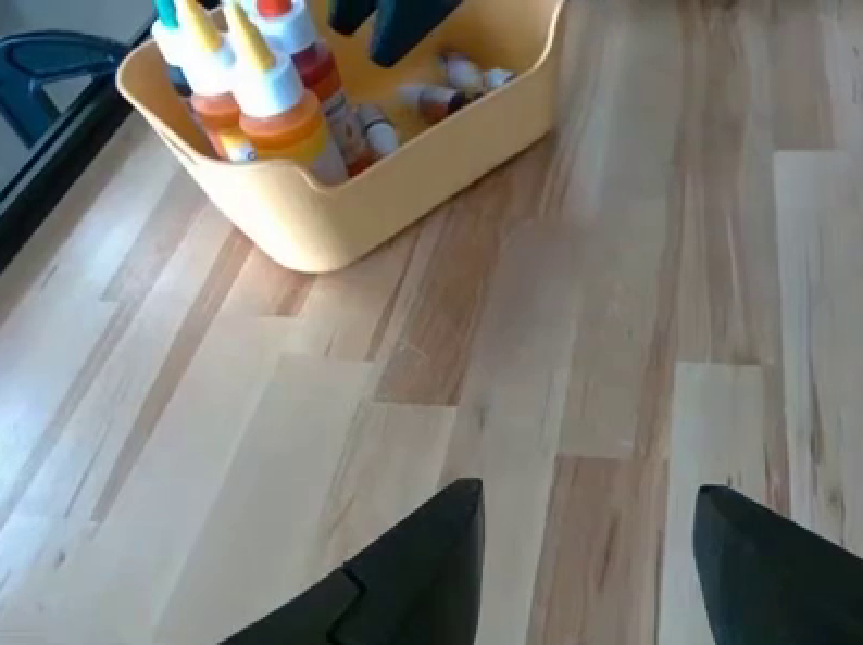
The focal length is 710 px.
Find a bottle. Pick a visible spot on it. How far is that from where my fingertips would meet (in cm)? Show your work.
Where the fingertips would meet: pixel (604, 519), depth ≈ 11.0 cm
Bottle: pixel (281, 109), depth ≈ 29.0 cm
Ahead = object depth - fingertip depth = 29.0 - 11.0 = 18.0 cm
Right of the fingertips ≈ -11.7 cm
Down from the fingertips ≈ -13.8 cm
Straight-line distance = √(ahead² + right² + down²) = √(18.0² + (-11.7)² + (-13.8)²) = 25.5 cm
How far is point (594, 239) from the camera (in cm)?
34.7
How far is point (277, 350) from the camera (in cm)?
32.7
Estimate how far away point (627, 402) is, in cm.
28.9
